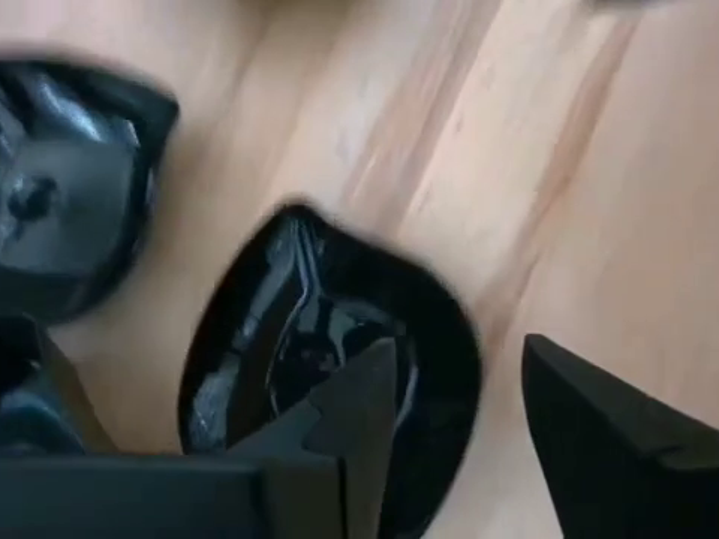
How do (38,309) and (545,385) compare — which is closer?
(545,385)

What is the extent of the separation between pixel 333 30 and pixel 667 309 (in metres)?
0.146

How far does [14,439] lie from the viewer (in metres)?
0.156

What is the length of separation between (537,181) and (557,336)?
0.168ft

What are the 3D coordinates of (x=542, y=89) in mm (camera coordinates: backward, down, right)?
(-159, -61, 62)

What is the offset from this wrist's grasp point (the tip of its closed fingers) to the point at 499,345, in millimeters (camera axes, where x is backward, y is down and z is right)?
(-46, 5, 24)

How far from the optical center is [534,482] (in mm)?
149

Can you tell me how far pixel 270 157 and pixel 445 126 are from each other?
2.34 inches

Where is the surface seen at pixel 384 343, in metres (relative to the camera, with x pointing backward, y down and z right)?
(-0.102, 0.016, 0.005)

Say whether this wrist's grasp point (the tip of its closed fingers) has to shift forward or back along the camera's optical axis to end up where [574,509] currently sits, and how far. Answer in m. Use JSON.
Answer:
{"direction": "back", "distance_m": 0.032}

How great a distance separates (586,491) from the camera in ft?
0.234

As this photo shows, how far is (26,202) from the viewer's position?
0.154m

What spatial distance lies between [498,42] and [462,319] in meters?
0.096

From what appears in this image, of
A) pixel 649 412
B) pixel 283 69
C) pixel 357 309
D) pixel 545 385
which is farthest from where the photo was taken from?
pixel 283 69

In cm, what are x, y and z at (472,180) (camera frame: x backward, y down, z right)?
(-15.8, -3.0, 3.8)

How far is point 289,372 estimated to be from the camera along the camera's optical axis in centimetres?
14.7

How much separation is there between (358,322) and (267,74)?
9.1cm

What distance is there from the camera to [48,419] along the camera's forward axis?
15.2 cm

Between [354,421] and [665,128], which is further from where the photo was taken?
[665,128]

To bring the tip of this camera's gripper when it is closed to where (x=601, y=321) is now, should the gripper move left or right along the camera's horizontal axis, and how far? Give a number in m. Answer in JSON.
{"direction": "right", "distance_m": 0.057}

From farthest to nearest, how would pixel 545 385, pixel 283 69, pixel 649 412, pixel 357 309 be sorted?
pixel 283 69
pixel 357 309
pixel 545 385
pixel 649 412

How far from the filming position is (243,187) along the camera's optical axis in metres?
0.165

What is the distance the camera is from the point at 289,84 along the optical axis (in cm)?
16.8

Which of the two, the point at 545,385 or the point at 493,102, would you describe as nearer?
the point at 545,385

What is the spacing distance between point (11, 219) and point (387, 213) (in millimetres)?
113

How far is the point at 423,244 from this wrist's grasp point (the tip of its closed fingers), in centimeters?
5.7

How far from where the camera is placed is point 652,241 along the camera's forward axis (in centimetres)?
15.1
